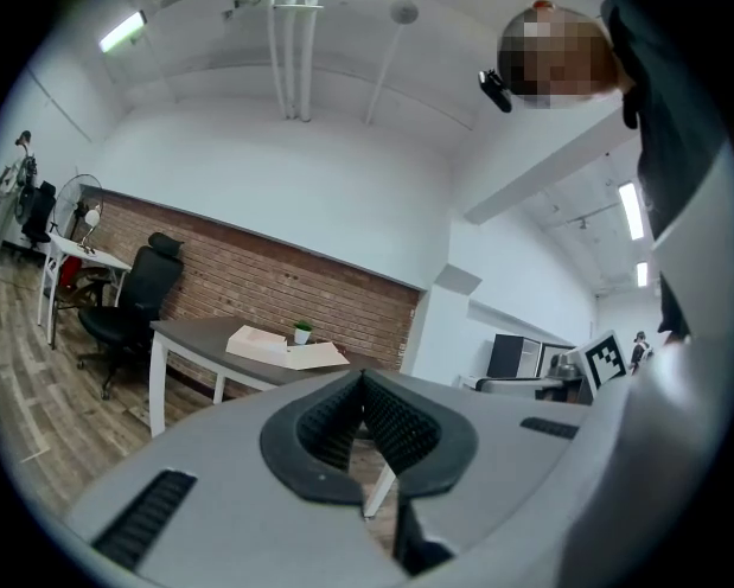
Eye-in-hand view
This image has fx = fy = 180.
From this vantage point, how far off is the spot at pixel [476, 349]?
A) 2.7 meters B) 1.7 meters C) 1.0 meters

B

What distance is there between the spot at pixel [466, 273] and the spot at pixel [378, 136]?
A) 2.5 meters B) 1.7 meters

B

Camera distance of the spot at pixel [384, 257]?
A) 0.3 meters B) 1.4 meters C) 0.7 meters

B

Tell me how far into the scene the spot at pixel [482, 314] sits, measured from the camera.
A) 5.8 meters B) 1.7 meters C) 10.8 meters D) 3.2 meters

B

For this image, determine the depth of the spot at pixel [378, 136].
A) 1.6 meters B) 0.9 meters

A

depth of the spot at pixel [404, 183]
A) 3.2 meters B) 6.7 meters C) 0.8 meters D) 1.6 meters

D

